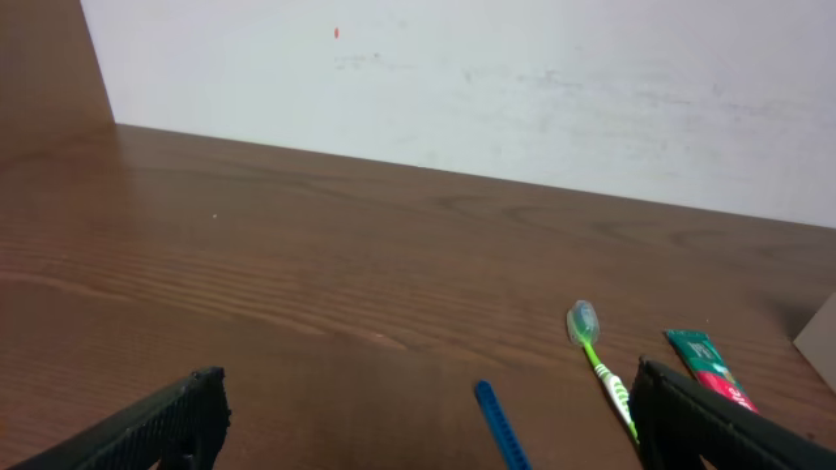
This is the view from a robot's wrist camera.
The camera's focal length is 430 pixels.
(1) If you push the toothpaste at (692, 344) toward the centre of the photo, on which side of it are you, right or left?
Solution: Right
(2) After mirroring the image top-to-bottom, on which side of the gripper, right or left, would the toothpaste at (692, 344) sit?
Solution: Right
